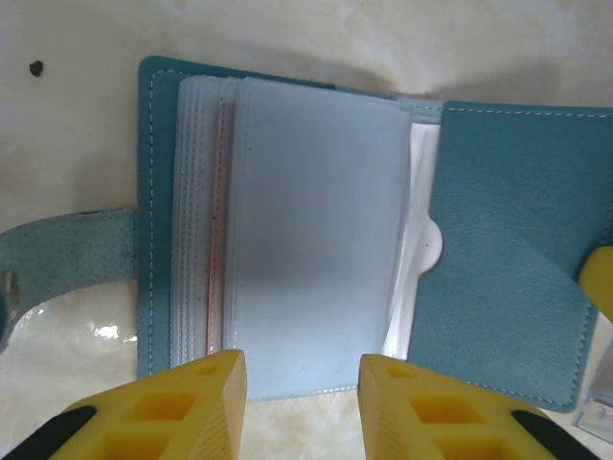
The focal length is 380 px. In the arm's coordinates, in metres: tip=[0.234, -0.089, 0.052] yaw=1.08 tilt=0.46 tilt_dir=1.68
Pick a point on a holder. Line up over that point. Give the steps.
Holder: at (498, 249)
Where the gripper would land: (271, 328)
Offset right in the image ≈ 0.080 m
Offset up in the image ≈ 0.020 m
Image right, in the arm's axes = (cos(yaw), sin(yaw)) = (cos(1.08), sin(1.08)) = (0.471, 0.882)
Image up, in the arm's axes = (-sin(yaw), cos(yaw)) = (-0.882, 0.471)
Move = offset right × image right + offset up × image up = 0.080 × (0.471, 0.882) + 0.020 × (-0.882, 0.471) = (0.020, 0.080) m
Goal = tip + move = (0.234, -0.089) + (0.020, 0.080) = (0.254, -0.009) m
Distance to move = √(0.020² + 0.080²) = 0.082 m
Lined up before the move (within 0.02 m)? 0.082 ≥ 0.02, so no
